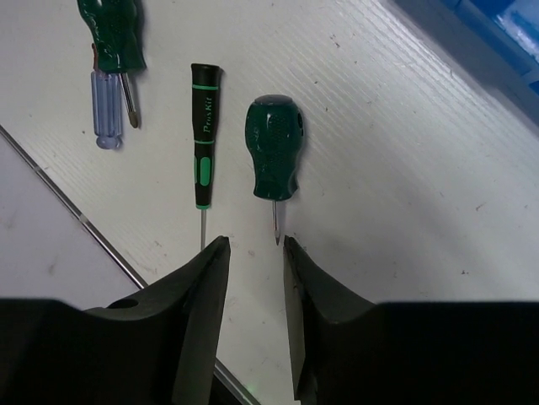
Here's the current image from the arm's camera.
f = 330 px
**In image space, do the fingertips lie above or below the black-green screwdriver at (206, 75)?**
Below

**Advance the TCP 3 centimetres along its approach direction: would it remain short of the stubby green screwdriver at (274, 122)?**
Yes

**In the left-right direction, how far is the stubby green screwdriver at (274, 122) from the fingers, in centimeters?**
0.8 centimetres right

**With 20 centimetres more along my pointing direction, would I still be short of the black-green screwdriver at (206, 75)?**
No

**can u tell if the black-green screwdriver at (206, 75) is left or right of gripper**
Left

